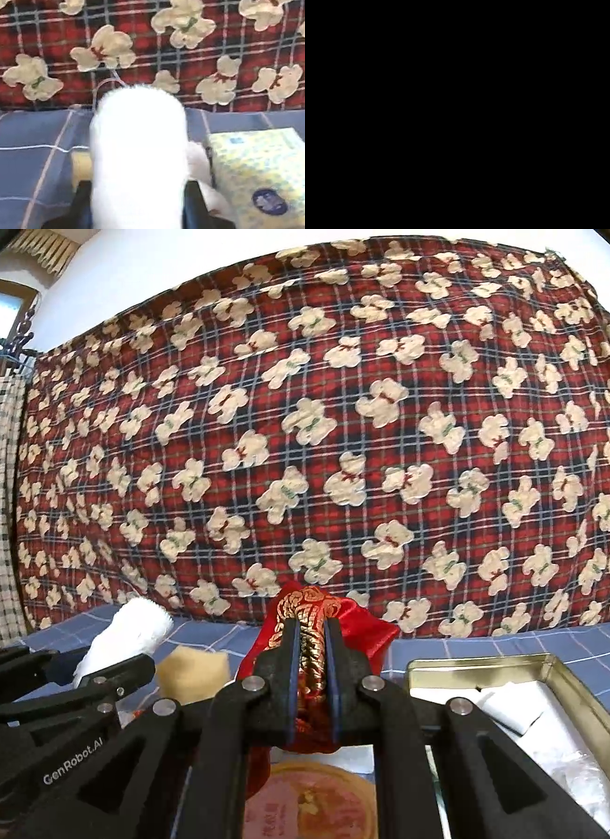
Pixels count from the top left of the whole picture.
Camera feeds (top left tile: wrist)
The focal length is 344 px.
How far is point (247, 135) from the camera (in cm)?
29.7
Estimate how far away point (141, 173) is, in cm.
10.4
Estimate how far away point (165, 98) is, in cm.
12.6
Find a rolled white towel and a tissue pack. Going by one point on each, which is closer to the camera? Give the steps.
Rolled white towel: pixel (137, 204), depth: about 9.8 cm
Tissue pack: pixel (277, 187), depth: about 23.0 cm
Depths: 9.8 < 23.0
Answer: rolled white towel
